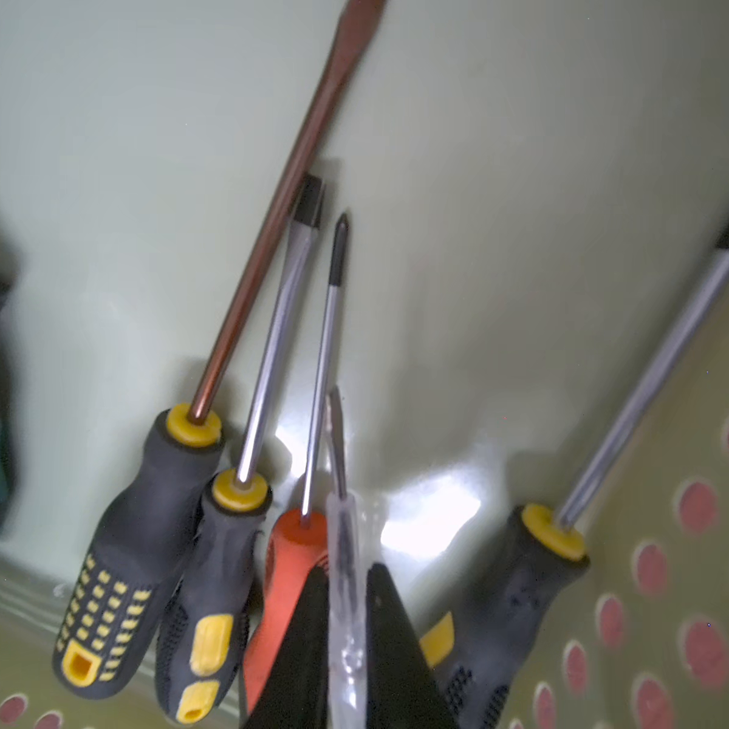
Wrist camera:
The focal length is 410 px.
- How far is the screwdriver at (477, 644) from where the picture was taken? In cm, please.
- Approximately 9.9 centimeters
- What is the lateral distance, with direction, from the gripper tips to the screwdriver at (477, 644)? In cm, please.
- Right: 3.2 centimeters
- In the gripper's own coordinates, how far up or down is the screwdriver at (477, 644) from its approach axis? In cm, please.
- Down: 1.5 centimeters
